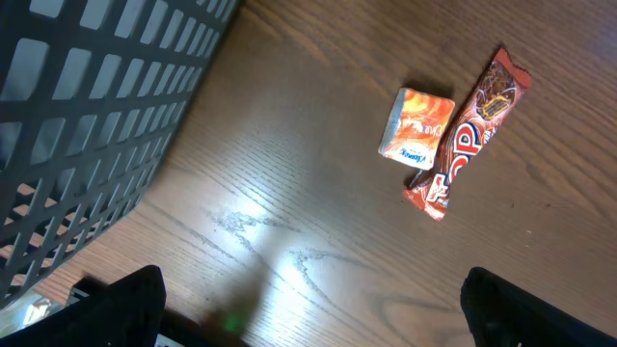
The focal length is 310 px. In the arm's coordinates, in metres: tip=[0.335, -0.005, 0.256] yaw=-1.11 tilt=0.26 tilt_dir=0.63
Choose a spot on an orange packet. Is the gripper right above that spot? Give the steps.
Orange packet: at (420, 112)
Spot straight below the gripper: (320, 155)
Offset right in the picture ≈ 0.100 m
Offset up in the picture ≈ 0.050 m
Picture right, in the arm's axes = (cos(yaw), sin(yaw)) = (cos(-1.11), sin(-1.11)) = (0.445, -0.896)
Picture up, in the arm's axes = (-sin(yaw), cos(yaw)) = (0.896, 0.445)
Move = offset right × picture right + offset up × picture up = 0.100 × (0.445, -0.896) + 0.050 × (0.896, 0.445) = (0.089, -0.067) m
Target = tip + move = (0.335, -0.005) + (0.089, -0.067) = (0.424, -0.072) m
Distance to move = √(0.089² + (-0.067)²) = 0.111 m
Lined up (within 0.02 m)? 0.111 ≥ 0.02, so no
